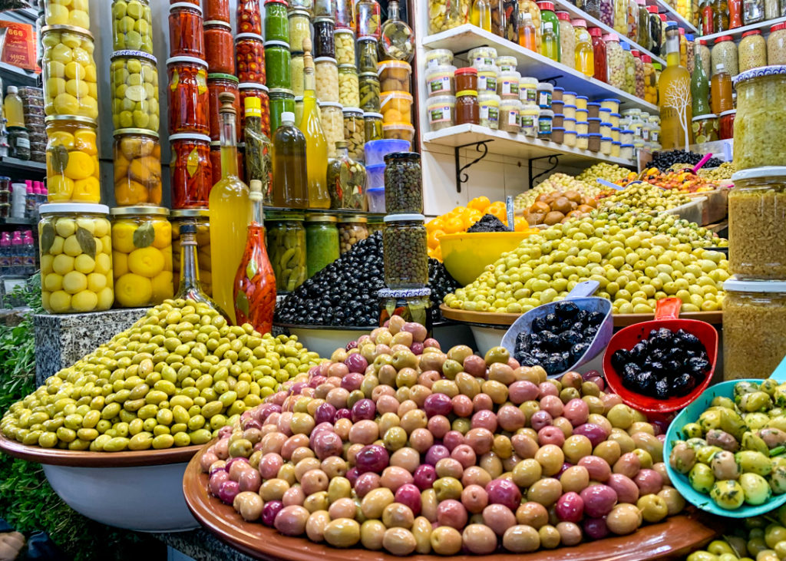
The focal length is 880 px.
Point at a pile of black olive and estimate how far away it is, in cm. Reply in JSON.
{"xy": [352, 290], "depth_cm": 141.0}
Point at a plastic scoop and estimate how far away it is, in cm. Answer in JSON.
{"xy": [643, 333], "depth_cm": 104.3}
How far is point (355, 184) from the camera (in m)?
1.696
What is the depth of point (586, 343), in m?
1.021
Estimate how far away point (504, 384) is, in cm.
88.2
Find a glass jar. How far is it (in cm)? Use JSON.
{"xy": [80, 259], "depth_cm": 130.3}
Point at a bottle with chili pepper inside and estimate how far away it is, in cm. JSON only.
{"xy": [256, 272], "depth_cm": 135.2}
